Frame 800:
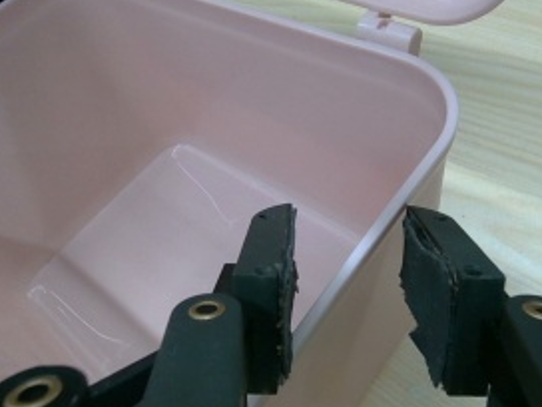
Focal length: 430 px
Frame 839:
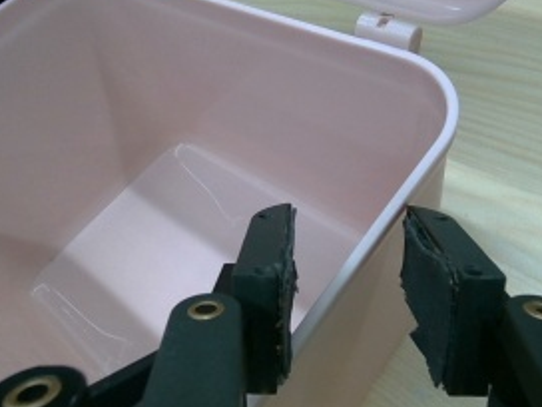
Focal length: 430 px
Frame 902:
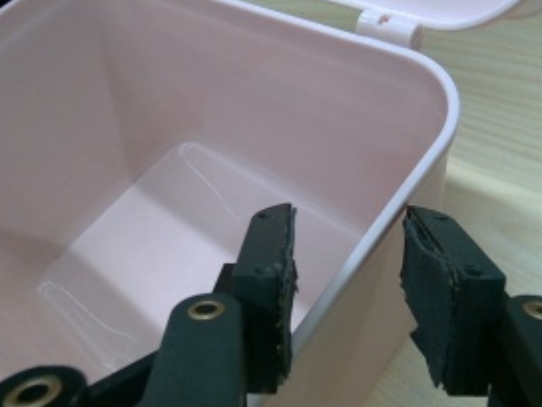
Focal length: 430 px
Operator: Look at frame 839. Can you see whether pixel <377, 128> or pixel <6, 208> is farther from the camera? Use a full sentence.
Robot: Of pixel <377, 128> and pixel <6, 208>, the one with the larger depth is pixel <6, 208>.
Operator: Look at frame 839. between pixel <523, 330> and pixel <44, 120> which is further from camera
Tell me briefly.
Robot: For pixel <523, 330> versus pixel <44, 120>, the deeper object is pixel <44, 120>.
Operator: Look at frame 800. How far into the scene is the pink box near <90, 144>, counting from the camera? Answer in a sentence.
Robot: The camera's distance to the pink box near <90, 144> comes out to 10.8 inches.
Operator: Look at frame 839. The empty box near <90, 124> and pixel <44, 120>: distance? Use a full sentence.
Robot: The distance from the empty box near <90, 124> to pixel <44, 120> is 1.0 inches.
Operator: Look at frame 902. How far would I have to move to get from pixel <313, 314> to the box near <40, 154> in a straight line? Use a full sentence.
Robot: The straight-line distance between pixel <313, 314> and the box near <40, 154> is 8.9 inches.
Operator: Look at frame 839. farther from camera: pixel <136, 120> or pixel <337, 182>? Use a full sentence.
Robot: Of the two, pixel <136, 120> and pixel <337, 182>, the farther is pixel <136, 120>.
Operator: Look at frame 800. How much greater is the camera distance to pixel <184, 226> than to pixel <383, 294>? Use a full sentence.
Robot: The front-to-back separation from pixel <383, 294> back to pixel <184, 226> is 6.2 inches.
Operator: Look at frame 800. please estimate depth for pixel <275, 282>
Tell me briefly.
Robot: Pixel <275, 282> appears at a camera distance of 2.8 inches.
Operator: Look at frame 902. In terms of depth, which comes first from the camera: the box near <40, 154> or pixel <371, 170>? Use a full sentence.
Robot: Of the two, the box near <40, 154> and pixel <371, 170>, the one nearest the camera is pixel <371, 170>.
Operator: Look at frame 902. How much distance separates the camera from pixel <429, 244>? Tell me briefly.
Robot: Pixel <429, 244> has a depth from the camera of 3.1 inches.
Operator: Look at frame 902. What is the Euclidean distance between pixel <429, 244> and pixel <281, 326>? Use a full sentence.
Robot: The segment joining pixel <429, 244> and pixel <281, 326> has a length of 1.3 inches.
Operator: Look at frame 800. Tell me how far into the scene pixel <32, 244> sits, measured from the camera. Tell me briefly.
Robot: The depth of pixel <32, 244> is 10.6 inches.
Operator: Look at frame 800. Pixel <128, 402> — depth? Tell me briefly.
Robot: Pixel <128, 402> appears at a camera distance of 2.5 inches.
